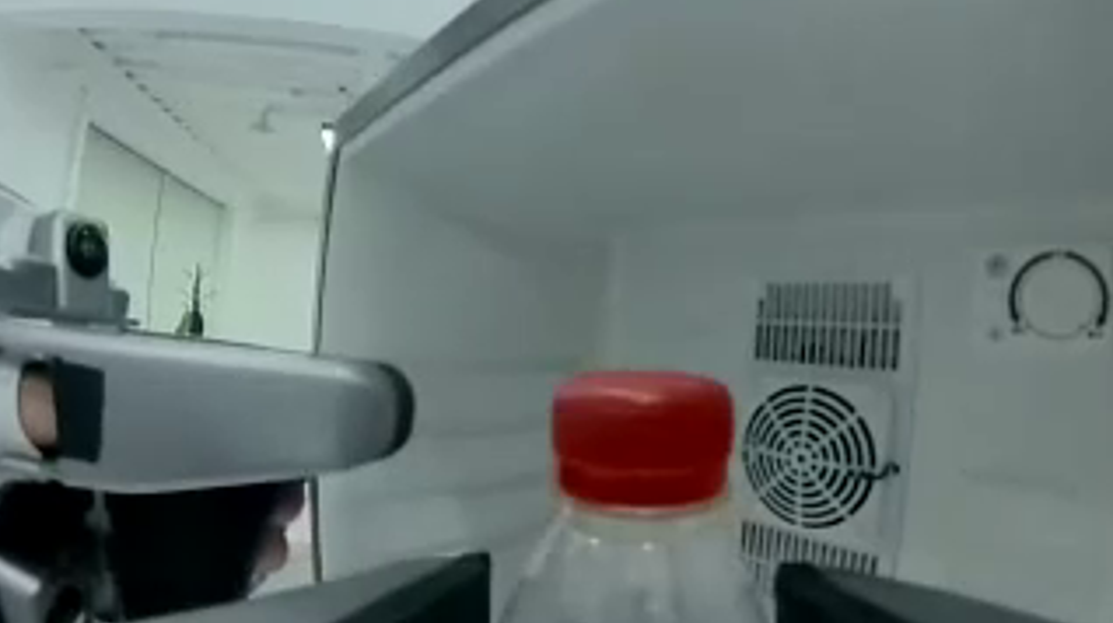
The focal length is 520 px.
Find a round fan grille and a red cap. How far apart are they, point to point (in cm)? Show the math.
Round fan grille: pixel (813, 453), depth ~ 27.4 cm
Red cap: pixel (635, 435), depth ~ 7.4 cm
Difference in the image plane ~ 11.7 cm
Depth difference = 27.4 - 7.4 = 20.0 cm
Distance = sqrt(difference in the image plane**2 + depth difference**2) = sqrt(11.7**2 + 20.0**2) = 23.2 cm
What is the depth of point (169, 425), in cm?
8.2
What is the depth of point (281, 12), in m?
1.920
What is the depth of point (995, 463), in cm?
21.9
